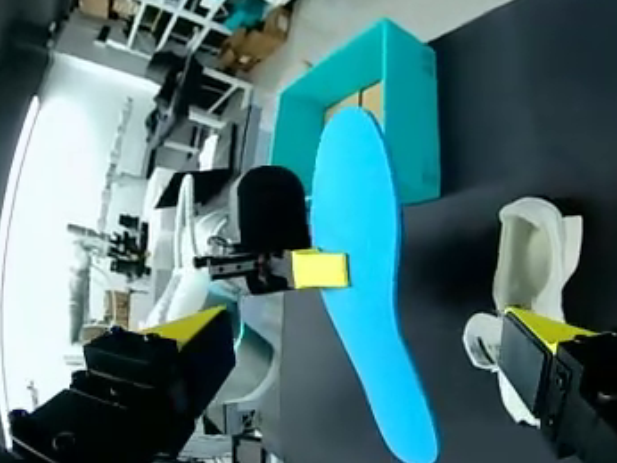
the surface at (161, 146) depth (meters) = 4.21
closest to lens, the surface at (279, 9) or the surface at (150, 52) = surface at (279, 9)
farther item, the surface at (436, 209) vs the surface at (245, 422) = surface at (245, 422)
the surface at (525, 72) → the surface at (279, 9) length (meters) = 3.48
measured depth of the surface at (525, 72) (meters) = 0.47
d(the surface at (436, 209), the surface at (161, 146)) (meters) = 4.24
